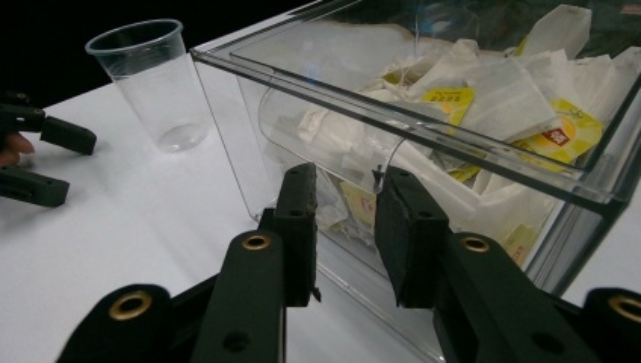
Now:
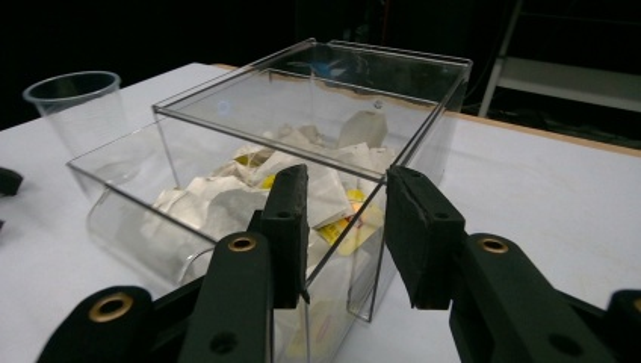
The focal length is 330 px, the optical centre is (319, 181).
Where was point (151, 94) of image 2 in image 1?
hidden
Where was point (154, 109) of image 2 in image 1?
[192, 56]
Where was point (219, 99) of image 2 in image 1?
[286, 42]
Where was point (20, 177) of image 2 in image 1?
[94, 136]
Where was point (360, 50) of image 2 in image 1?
out of view
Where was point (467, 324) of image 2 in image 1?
on the gripper
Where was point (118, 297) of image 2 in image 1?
on the gripper
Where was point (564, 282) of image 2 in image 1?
out of view
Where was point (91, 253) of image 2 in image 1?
[144, 227]
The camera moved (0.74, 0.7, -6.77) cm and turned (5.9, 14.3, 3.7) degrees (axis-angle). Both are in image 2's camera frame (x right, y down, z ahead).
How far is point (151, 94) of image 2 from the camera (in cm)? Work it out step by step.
Same point in image 1: hidden, so can't triangulate
Estimated depth ~ 50.4 cm
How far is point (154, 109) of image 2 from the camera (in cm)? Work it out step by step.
Same point in image 1: (192, 56)
Lens distortion: small
With the camera's turn undone = (192, 56) rotated by (-5.9, -14.3, -3.7) degrees = (84, 91)
Disparity in x = 84 - 154 = -70 px
Pixels from centre = 84 - 319 = -235 px
Depth = (focal length * move right - pixels from centre * move ahead) / disparity = (330 * 0.74 - (-235) * (-6.77)) / (-70) = (244.2 - 1590.95) / (-70) = -1346.75 / (-70) = 19.2 cm
